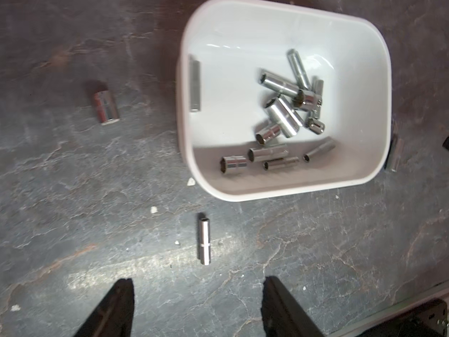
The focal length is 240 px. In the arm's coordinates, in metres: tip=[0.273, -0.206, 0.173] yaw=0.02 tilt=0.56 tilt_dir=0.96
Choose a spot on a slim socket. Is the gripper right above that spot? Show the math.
Slim socket: at (204, 244)
Spot straight below the gripper: (142, 201)
Error right in the image ≈ 0.065 m
Error up in the image ≈ -0.046 m
Image right, in the arm's axes = (cos(yaw), sin(yaw)) = (cos(0.02), sin(0.02)) = (1.000, 0.020)
Image up, in the arm's axes = (-sin(yaw), cos(yaw)) = (-0.020, 1.000)
Move = error right · image right + error up · image up = 0.065 · (1.000, 0.020) + (-0.046) · (-0.020, 1.000) = (0.066, -0.045) m
Target = tip + move = (0.273, -0.206) + (0.066, -0.045) = (0.339, -0.251) m
Distance to move = √(0.066² + (-0.045)²) = 0.080 m
Lined up (within 0.02 m)? 0.080 ≥ 0.02, so no
